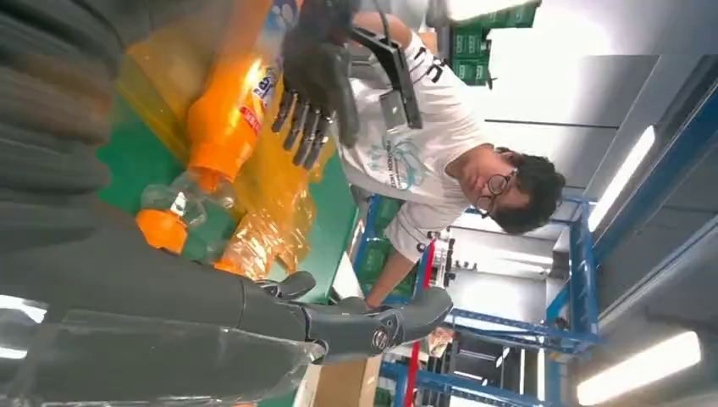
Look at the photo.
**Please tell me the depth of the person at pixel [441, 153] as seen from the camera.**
Approximately 980 mm

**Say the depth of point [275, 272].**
Approximately 674 mm

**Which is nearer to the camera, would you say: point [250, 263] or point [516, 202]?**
Point [250, 263]

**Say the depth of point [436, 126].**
Approximately 950 mm

